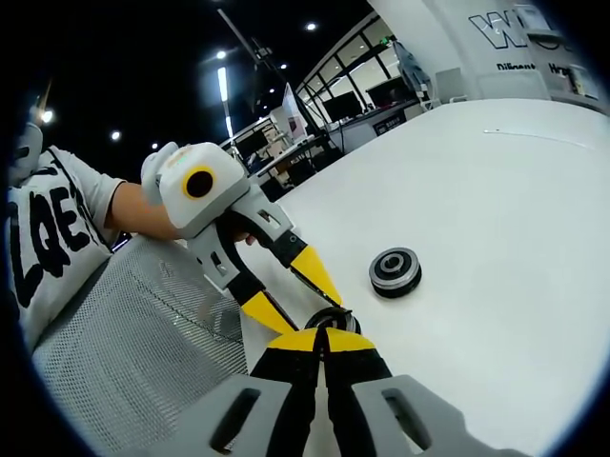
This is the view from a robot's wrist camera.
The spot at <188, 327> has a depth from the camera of 179 millimetres.
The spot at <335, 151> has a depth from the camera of 2444 millimetres.
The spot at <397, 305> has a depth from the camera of 141 millimetres.
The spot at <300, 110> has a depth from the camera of 721 millimetres.
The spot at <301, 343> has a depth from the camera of 86 millimetres.
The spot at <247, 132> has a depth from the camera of 4382 millimetres.
